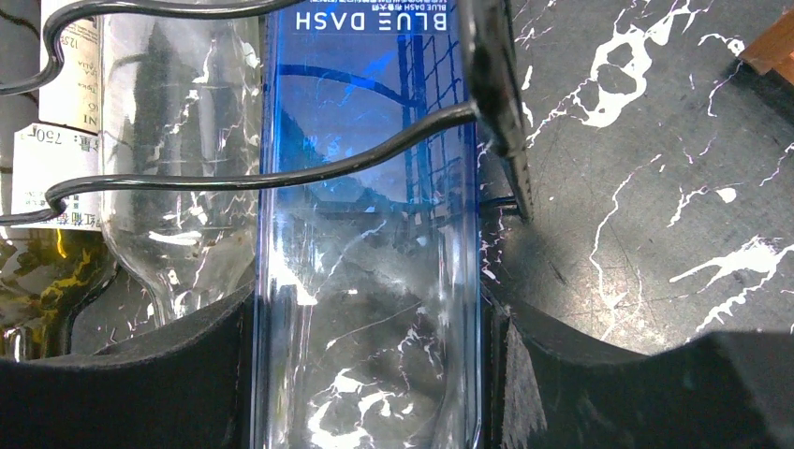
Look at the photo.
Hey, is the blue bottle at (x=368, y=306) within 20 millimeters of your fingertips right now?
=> No.
